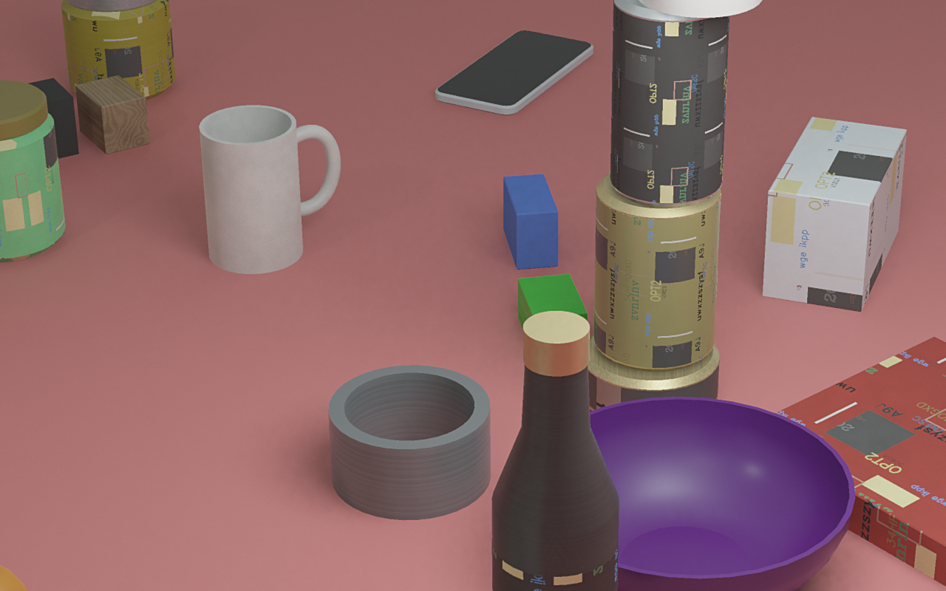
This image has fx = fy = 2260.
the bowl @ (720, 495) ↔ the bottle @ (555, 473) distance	0.3 m
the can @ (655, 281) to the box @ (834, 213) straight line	0.2 m
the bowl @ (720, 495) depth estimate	1.3 m
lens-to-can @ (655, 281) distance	1.3 m
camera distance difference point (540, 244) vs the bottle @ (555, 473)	0.5 m
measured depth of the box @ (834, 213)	1.5 m
